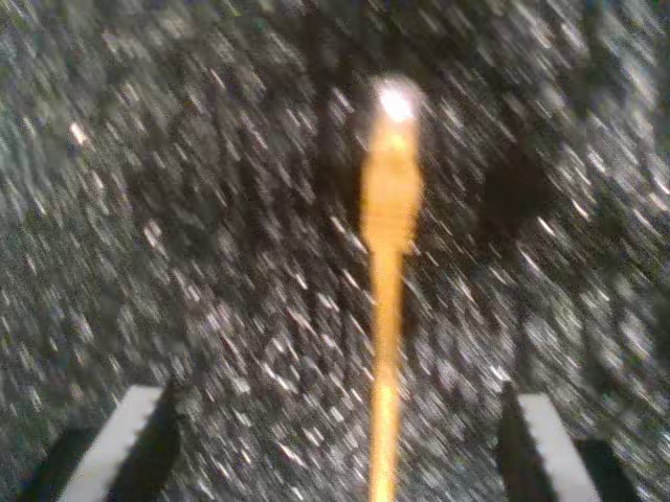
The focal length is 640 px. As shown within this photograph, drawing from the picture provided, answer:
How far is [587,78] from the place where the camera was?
0.15m

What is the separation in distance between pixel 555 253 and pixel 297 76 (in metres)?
0.08

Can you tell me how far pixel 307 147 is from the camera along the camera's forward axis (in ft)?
0.52

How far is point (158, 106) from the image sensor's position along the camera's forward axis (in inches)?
6.05

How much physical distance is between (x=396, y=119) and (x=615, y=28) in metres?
0.05

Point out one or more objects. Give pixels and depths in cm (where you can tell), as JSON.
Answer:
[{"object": "cable", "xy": [387, 263]}, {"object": "plug", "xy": [396, 103], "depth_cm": 15.3}]

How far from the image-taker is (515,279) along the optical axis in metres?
0.17

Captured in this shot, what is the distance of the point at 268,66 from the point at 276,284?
56 mm

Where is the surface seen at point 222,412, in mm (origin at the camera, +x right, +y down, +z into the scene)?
(-35, 47, 184)

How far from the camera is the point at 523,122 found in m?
0.15

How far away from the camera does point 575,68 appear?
0.492 ft

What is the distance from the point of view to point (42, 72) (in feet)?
0.50

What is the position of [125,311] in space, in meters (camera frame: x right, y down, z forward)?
(-0.059, 0.017, 0.173)

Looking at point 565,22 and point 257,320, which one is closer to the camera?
point 565,22

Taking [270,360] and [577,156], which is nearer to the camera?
[577,156]

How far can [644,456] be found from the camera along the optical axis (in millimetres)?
190

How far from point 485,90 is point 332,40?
3.8cm
